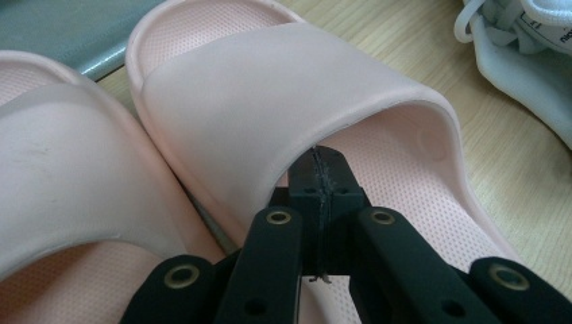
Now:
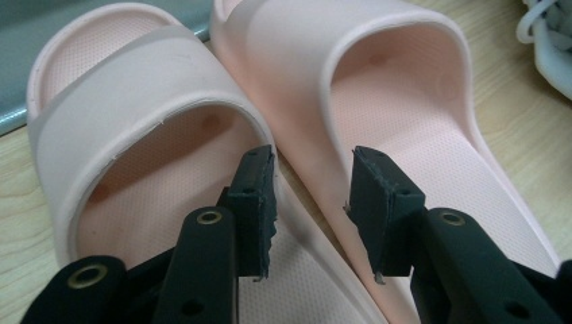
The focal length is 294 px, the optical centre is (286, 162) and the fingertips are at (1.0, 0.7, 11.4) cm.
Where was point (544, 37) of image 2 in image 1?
[482, 35]
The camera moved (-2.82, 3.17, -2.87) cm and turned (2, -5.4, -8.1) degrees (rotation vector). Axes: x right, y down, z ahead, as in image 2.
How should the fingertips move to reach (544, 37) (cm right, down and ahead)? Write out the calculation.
Same point in image 1: (482, 35)
Lens distortion: small
Corrected for the turn = (482, 35) rotated by (-2, 5.4, 8.1) degrees = (539, 71)
Parallax in y = 71 - 37 = 34 px
Pixels from centre = 71 - 162 = -91 px
Depth = (focal length * move down - pixels from centre * move ahead) / parallax = (294 * 3.17 - (-91) * (-2.87)) / 34 = (931.98 - 261.17) / 34 = 670.81 / 34 = 19.7 cm
Right of the camera ≈ 17.5 cm
Down from the camera ≈ -8.5 cm
Offset = (right, down, depth) - fingertips = (17.5, -8.5, 19.7) - (1.0, 0.7, 11.4) = (16.5, -9.2, 8.3) cm
Between the fingers? no
